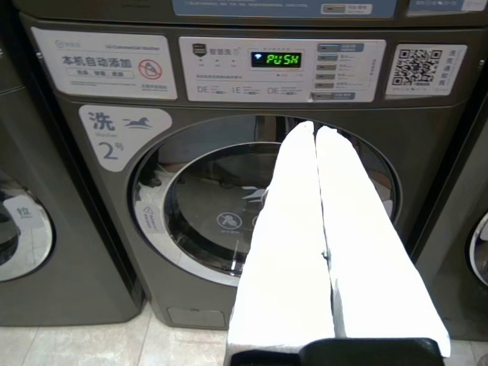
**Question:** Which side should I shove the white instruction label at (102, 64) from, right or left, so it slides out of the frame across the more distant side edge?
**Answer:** Left

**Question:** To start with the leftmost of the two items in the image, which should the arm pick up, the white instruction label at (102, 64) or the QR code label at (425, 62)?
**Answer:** The white instruction label

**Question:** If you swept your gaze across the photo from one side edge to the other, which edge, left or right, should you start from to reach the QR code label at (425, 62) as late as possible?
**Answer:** Left

